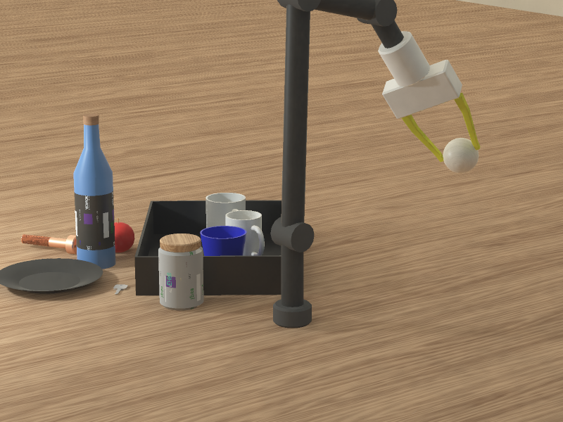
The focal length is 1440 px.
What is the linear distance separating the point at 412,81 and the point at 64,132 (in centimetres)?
167.6

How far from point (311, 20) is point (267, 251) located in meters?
3.394

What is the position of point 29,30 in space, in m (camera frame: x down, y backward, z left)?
(-0.743, -5.939, 1.035)

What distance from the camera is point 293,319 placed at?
2497 millimetres

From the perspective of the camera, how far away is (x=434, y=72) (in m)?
2.594

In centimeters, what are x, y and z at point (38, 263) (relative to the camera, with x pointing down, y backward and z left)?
(10.2, -282.0, 47.5)

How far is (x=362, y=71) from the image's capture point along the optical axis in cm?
498.7

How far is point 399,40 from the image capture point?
2573 mm

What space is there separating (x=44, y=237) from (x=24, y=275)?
7.21 inches

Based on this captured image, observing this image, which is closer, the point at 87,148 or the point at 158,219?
the point at 87,148

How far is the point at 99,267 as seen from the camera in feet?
9.123

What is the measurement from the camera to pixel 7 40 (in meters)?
5.683

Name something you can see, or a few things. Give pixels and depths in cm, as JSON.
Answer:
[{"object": "plate", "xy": [49, 275], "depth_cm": 278.1}, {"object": "bolt", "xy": [52, 242], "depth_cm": 293.3}]

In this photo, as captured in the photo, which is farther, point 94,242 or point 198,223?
point 198,223

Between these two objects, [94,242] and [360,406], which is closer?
[360,406]

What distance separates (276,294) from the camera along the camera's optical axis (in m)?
2.678

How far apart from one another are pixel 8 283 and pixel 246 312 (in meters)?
0.470

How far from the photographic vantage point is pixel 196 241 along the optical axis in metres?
2.579
